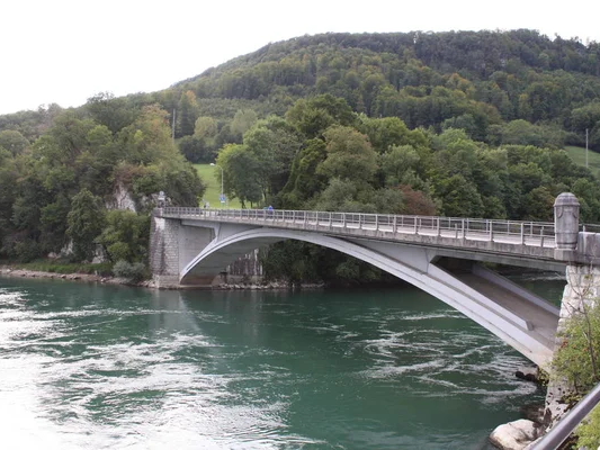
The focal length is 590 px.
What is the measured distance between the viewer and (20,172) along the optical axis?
58.0m

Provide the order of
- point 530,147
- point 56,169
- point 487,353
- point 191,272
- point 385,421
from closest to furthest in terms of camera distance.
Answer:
1. point 385,421
2. point 487,353
3. point 191,272
4. point 56,169
5. point 530,147

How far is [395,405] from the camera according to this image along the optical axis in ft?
56.9

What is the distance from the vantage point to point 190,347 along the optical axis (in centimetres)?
2542

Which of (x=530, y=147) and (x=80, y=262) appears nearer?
(x=80, y=262)

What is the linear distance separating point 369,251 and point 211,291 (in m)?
22.2

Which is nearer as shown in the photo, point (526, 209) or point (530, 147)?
point (526, 209)

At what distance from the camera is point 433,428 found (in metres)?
15.6

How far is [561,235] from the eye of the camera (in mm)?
13649

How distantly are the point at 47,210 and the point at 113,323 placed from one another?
2652 cm

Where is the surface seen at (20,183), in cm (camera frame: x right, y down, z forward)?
(-2625, -387, 5591)

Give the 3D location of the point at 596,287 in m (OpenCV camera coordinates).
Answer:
(6.64, 1.40, 13.05)

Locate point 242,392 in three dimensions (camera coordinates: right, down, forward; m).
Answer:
(-1.86, 5.43, 19.14)

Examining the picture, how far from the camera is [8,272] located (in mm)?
50782

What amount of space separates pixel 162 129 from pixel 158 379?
47.6 m

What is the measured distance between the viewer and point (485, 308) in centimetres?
1657

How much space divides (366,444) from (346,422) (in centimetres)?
163

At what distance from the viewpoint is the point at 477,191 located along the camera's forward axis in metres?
57.2

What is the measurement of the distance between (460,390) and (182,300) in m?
24.0

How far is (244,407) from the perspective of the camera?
1757 cm

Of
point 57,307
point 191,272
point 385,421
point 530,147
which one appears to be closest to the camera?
point 385,421

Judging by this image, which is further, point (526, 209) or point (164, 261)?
point (526, 209)

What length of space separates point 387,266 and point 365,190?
900 inches
